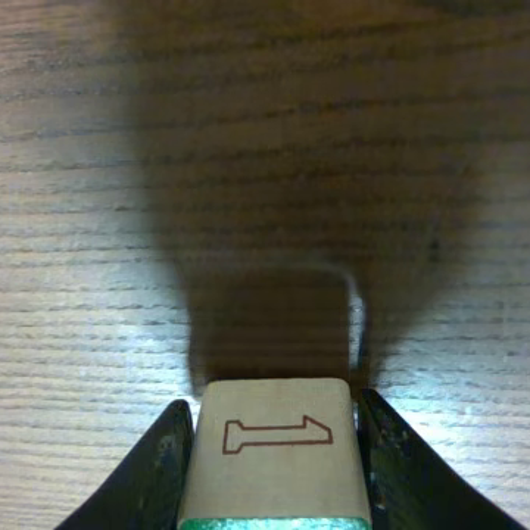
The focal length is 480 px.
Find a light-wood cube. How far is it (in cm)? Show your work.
Position in the image: (271, 433)
Endpoints: (192, 454), (359, 454)
Size in pixels = 359 − 192 = 167 px
Physical size ≈ 2.8 cm
Depth = focal length × physical size ÷ size in pixels = 480 × 2.8 ÷ 167 = 8.0 cm
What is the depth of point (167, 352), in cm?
9.9
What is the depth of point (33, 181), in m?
0.084
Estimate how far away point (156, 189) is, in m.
0.082
